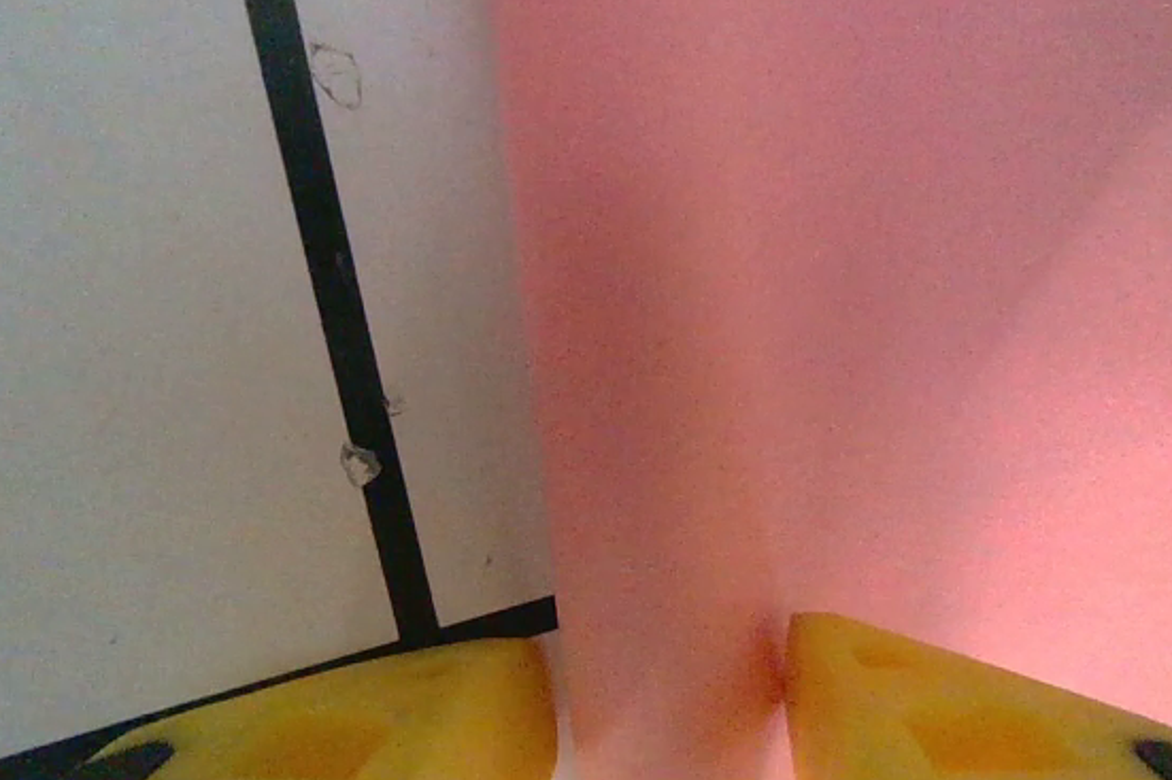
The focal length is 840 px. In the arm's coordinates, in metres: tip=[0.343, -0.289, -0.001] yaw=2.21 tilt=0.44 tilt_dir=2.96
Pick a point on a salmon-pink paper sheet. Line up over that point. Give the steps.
Salmon-pink paper sheet: at (871, 105)
Spot straight below the gripper: (644, 651)
Offset right in the picture ≈ 0.024 m
Offset up in the picture ≈ 0.059 m
Picture right, in the arm's axes = (cos(yaw), sin(yaw)) = (cos(2.21), sin(2.21)) = (-0.597, 0.803)
Picture up, in the arm's axes = (-sin(yaw), cos(yaw)) = (-0.803, -0.597)
Move = offset right * picture right + offset up * picture up = 0.024 * (-0.597, 0.803) + 0.059 * (-0.803, -0.597) = (-0.062, -0.016) m
New position = tip + move = (0.343, -0.289) + (-0.062, -0.016) = (0.281, -0.305) m
Distance to move = sqrt((-0.062)^2 + (-0.016)^2) = 0.064 m
Lined up before moving (within 0.02 m)? 0.064 >= 0.02, so no
